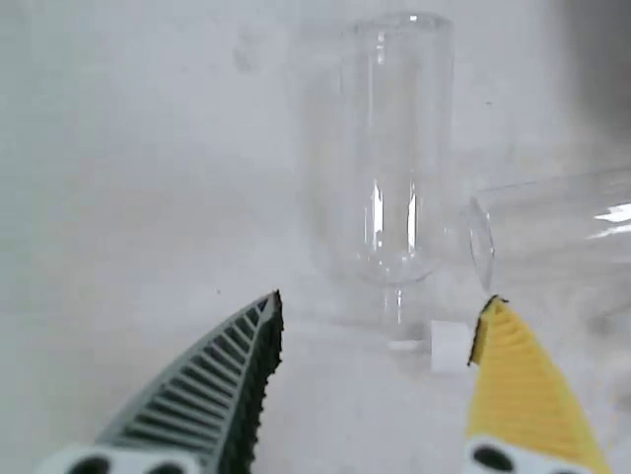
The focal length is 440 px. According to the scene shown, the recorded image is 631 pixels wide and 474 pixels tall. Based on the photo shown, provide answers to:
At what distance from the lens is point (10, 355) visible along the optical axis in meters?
0.244

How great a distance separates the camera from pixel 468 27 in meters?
0.188

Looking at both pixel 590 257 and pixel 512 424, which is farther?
pixel 590 257

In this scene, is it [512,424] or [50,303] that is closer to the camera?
[512,424]

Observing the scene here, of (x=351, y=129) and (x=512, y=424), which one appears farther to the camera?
(x=351, y=129)

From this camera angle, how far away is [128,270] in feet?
0.742

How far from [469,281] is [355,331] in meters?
0.058

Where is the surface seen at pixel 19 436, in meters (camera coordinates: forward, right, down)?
(0.254, -0.171, 0.114)

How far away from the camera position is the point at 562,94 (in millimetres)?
186

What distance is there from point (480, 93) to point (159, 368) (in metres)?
0.204

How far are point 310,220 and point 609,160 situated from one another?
0.130 m

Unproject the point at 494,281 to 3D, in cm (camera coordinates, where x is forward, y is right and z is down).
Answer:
(20.0, 8.0, 2.0)

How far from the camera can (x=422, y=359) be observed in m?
0.211

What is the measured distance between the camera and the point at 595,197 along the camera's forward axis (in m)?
0.189

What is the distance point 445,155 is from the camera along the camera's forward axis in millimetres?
196

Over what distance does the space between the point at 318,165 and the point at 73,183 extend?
4.88 inches

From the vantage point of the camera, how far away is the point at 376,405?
218 mm

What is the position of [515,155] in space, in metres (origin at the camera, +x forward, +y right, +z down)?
(0.192, 0.085, -0.035)

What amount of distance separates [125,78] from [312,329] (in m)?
0.149

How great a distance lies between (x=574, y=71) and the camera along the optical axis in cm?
18.4

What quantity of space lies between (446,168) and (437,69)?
4.2 cm
